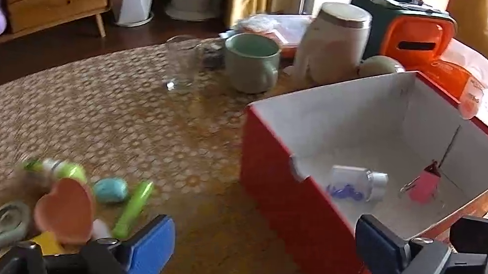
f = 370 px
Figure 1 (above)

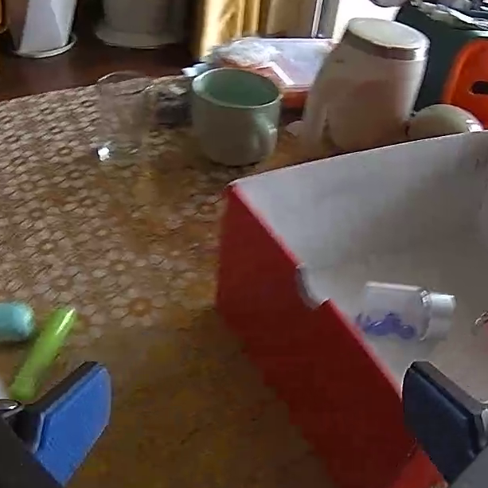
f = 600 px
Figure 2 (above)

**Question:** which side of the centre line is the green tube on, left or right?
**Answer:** Left

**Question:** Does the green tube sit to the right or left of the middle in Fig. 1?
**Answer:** Left

